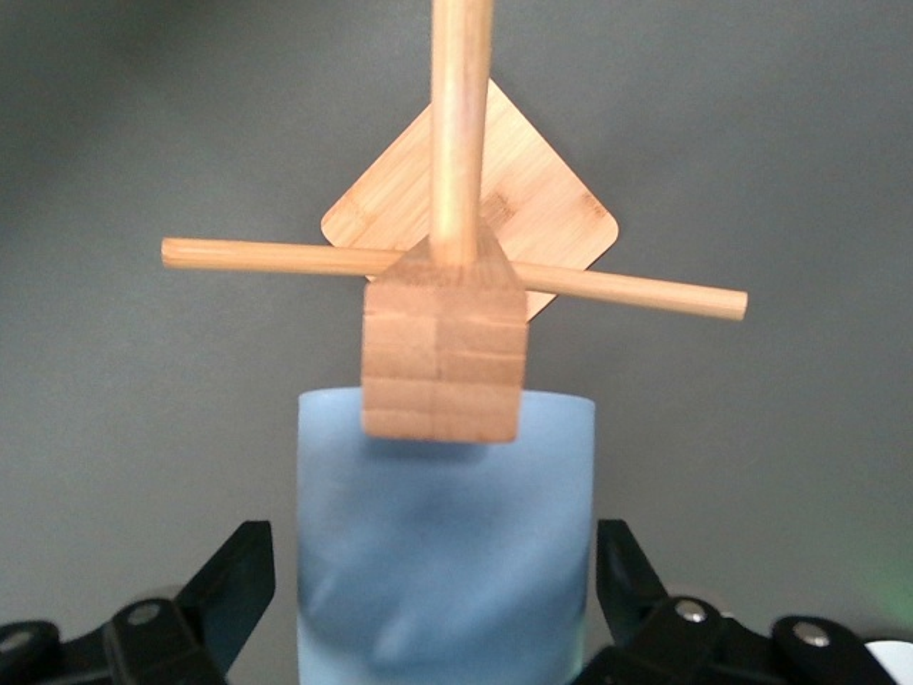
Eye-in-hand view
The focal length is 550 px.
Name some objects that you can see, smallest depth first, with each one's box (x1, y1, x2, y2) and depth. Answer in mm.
wooden spatula: [362, 0, 528, 442]; 83 mm
wooden dowel: [429, 0, 494, 265]; 88 mm
blue cloth: [298, 388, 595, 685]; 124 mm
wooden dowel: [161, 238, 748, 321]; 169 mm
square bamboo board: [321, 81, 618, 320]; 411 mm

